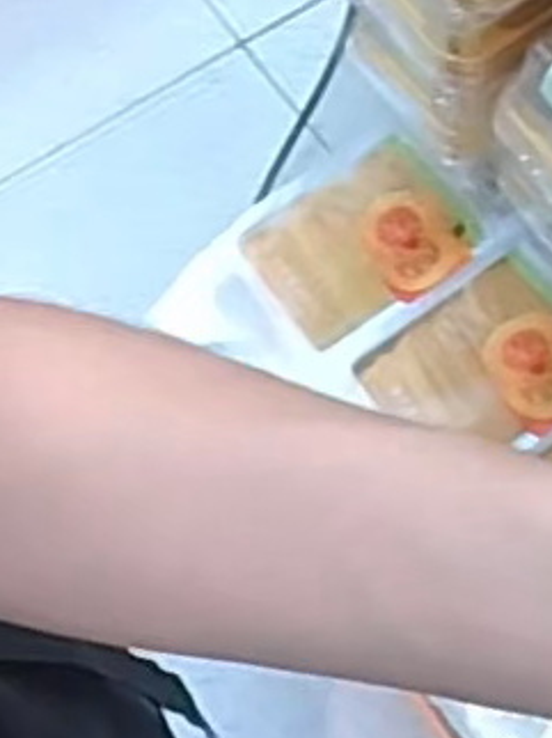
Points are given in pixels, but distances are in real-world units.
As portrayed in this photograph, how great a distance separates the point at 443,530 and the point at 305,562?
32 mm

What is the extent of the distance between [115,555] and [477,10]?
0.346 m

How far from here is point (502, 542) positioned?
0.872ft

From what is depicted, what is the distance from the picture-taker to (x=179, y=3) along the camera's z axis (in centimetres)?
184.7

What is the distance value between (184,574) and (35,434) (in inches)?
1.88

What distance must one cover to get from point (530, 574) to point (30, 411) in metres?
0.121

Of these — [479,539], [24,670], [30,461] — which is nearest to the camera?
[479,539]

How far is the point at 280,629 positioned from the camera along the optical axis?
0.299 m

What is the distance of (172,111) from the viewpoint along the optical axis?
1766mm

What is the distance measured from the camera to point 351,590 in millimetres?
284

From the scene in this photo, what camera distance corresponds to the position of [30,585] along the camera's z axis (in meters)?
0.324

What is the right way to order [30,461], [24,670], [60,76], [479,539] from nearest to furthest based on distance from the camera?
[479,539] → [30,461] → [24,670] → [60,76]

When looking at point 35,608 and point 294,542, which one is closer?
point 294,542

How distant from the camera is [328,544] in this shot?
0.281 metres

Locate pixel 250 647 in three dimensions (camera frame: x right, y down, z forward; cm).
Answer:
(-0.6, 6.5, 31.2)

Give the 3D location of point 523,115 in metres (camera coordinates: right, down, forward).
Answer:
(0.116, -0.119, 0.595)

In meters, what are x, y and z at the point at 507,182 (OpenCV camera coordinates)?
(0.125, -0.101, 0.688)

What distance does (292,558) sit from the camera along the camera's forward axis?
0.285m

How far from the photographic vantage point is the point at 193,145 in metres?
1.759

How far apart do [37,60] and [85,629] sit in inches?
61.28

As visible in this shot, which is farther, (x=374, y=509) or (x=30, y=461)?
(x=30, y=461)

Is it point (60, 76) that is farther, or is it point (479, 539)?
point (60, 76)

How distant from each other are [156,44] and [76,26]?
11.4 cm
